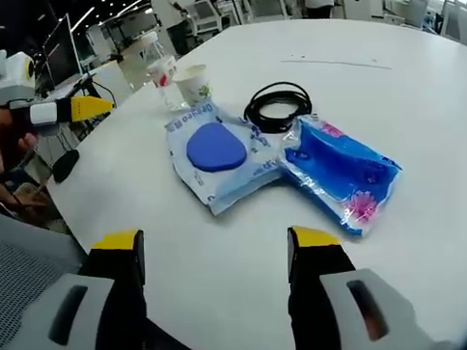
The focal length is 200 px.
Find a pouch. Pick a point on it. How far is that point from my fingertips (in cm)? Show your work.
Where the fingertips would meet: at (231, 228), depth ≈ 12.8 cm
Pouch: at (216, 153), depth ≈ 27.8 cm
Ahead = object depth - fingertip depth = 27.8 - 12.8 = 15.0 cm
Right of the fingertips ≈ -0.8 cm
Down from the fingertips ≈ -4.4 cm
Straight-line distance = sqrt(ahead^2 + right^2 + down^2) = sqrt(15.0^2 + (-0.8)^2 + (-4.4)^2) = 15.7 cm
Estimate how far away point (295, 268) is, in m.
0.073
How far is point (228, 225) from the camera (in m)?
0.205
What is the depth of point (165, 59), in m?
0.370
